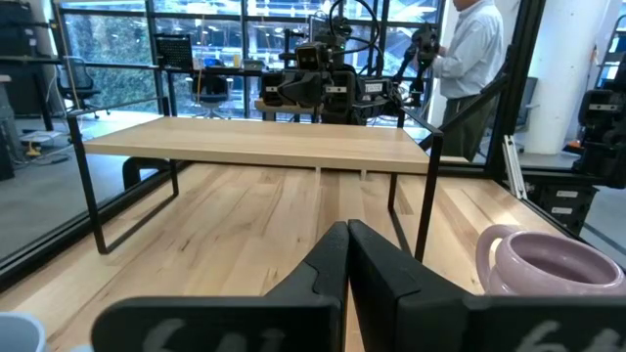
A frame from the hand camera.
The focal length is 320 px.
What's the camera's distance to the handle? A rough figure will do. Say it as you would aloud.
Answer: thirty-three centimetres
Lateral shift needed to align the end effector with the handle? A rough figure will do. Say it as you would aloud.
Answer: eighteen centimetres right
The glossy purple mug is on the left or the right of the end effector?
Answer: right
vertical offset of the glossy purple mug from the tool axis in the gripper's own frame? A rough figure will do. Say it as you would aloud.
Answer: nine centimetres down
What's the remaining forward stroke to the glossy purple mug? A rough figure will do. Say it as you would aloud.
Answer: ten centimetres
